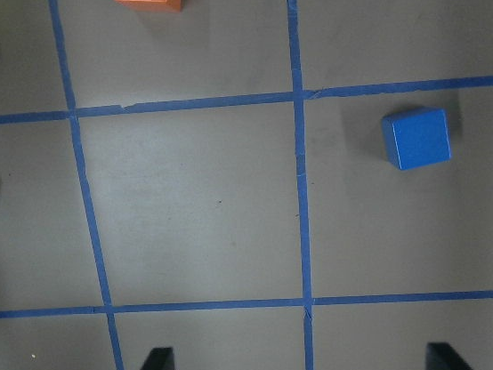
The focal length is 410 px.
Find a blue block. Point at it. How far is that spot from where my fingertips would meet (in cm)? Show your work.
Where the fingertips would meet: pixel (297, 355), depth: about 16.0 cm
Blue block: pixel (416, 134), depth: about 38.7 cm
Ahead = object depth - fingertip depth = 38.7 - 16.0 = 22.7 cm
Right of the fingertips: about 12.9 cm
Down from the fingertips: about -12.6 cm
Straight-line distance = sqrt(ahead^2 + right^2 + down^2) = sqrt(22.7^2 + 12.9^2 + (-12.6)^2) = 29.0 cm
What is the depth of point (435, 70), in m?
0.42
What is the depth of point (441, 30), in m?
0.41
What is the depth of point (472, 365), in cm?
51.0
